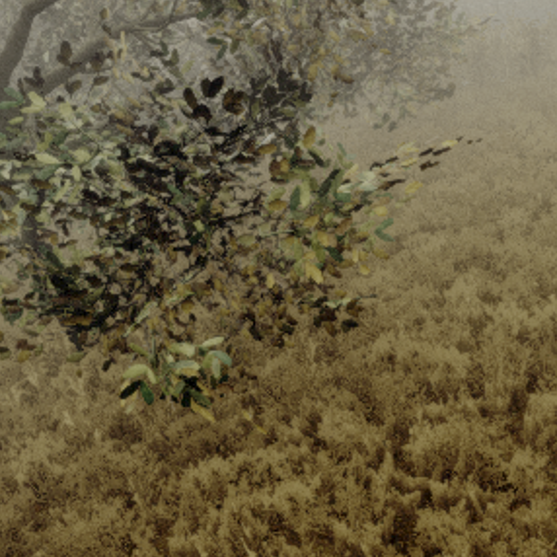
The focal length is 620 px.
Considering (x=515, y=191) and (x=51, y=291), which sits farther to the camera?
(x=515, y=191)

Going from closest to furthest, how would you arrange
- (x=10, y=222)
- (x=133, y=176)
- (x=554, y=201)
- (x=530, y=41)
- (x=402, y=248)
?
(x=10, y=222) → (x=133, y=176) → (x=554, y=201) → (x=402, y=248) → (x=530, y=41)

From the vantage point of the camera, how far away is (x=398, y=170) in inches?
201

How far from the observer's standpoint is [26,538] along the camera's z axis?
20.0 feet

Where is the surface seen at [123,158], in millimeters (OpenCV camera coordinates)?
(-1183, -898, 4710)

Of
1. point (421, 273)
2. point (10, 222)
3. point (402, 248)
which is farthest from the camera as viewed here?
point (402, 248)

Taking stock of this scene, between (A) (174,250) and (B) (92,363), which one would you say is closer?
(A) (174,250)

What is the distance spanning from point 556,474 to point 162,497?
367 cm

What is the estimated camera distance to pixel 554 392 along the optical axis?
5667 mm

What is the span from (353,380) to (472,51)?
1652 centimetres

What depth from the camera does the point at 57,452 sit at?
7149 millimetres

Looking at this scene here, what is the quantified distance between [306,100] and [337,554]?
4648mm

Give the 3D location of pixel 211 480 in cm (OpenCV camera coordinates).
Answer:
(-65, 192, 582)

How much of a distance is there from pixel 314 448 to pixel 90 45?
6167mm

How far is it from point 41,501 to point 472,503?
14.6 ft

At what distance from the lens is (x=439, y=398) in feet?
22.1

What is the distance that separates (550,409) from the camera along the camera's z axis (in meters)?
5.77

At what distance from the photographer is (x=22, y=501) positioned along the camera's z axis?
6.10 meters

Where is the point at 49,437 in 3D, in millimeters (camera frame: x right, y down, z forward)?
(-2696, 1876, 7151)

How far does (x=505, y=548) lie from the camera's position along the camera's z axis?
15.8 feet

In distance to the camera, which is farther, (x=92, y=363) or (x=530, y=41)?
(x=530, y=41)

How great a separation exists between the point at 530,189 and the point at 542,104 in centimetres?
645

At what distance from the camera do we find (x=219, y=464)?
227 inches
